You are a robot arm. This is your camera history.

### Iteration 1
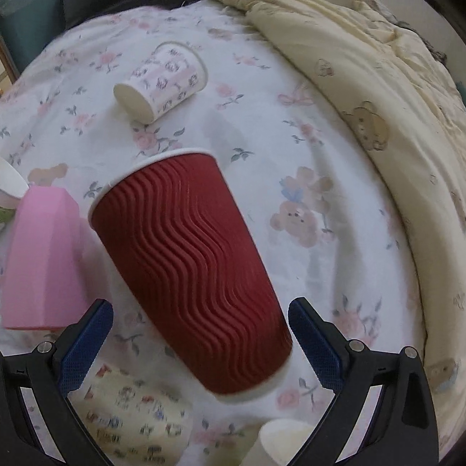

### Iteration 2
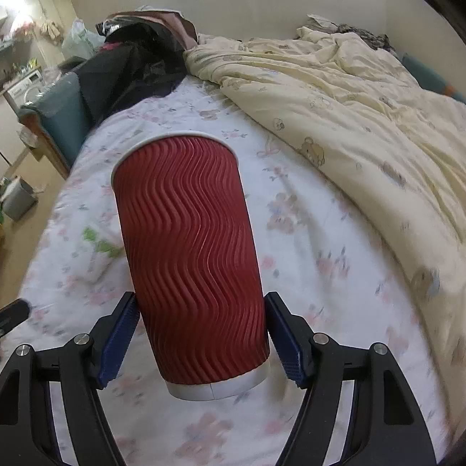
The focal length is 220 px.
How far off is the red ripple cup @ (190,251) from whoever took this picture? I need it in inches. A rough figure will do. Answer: About 4 inches.
